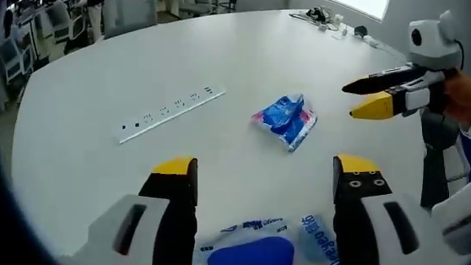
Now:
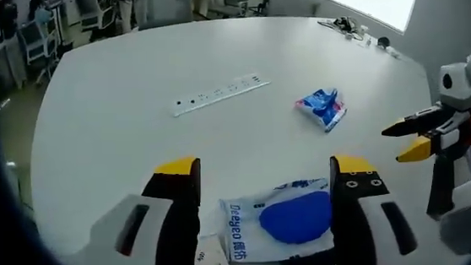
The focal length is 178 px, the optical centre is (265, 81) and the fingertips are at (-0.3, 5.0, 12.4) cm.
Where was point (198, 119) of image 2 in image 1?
[144, 144]
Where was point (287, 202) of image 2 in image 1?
[238, 246]
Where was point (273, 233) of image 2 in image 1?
out of view
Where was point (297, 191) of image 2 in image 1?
[249, 235]
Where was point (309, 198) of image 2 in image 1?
[263, 243]
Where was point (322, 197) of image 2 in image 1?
[280, 243]
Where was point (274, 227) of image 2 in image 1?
out of view
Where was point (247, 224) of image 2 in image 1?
out of view
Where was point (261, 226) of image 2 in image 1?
out of view
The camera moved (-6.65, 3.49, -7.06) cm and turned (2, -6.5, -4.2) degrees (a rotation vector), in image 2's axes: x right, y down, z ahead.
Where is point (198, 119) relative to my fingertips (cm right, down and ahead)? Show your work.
Same point in image 1: (144, 144)
Lens distortion: too large to triangulate
Estimated depth ≈ 34.9 cm
Right of the camera ≈ -14.0 cm
Down from the camera ≈ 8.0 cm
From the fingertips = (right, down, depth) − fingertips = (-14.0, 8.0, 34.9) − (-0.3, 5.0, 12.4) = (-13.7, 3.0, 22.5) cm
Between the fingers? no
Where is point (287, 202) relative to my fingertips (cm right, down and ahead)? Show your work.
Same point in image 1: (238, 246)
Lens distortion: too large to triangulate
Estimated depth ≈ 21.6 cm
Right of the camera ≈ 3.2 cm
Down from the camera ≈ 17.8 cm
From the fingertips = (right, down, depth) − fingertips = (3.2, 17.8, 21.6) − (-0.3, 5.0, 12.4) = (3.5, 12.8, 9.2) cm
Between the fingers? no
